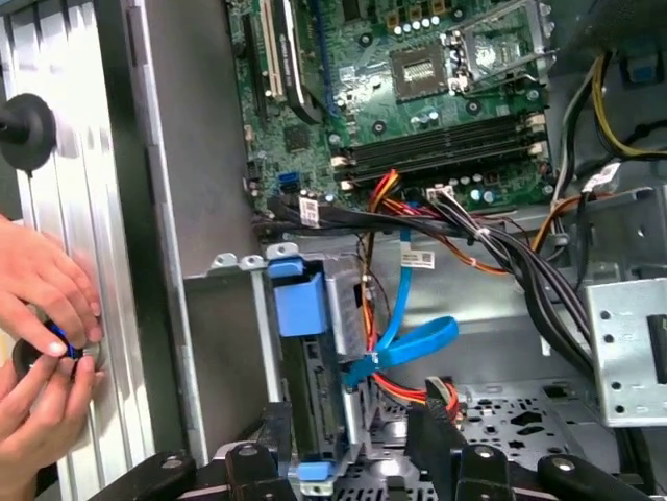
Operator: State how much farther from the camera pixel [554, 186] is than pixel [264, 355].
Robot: about 0.085 m
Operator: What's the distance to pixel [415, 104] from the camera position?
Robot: about 0.332 m
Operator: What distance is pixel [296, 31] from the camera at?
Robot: about 0.284 m
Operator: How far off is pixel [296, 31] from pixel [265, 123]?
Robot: about 0.090 m
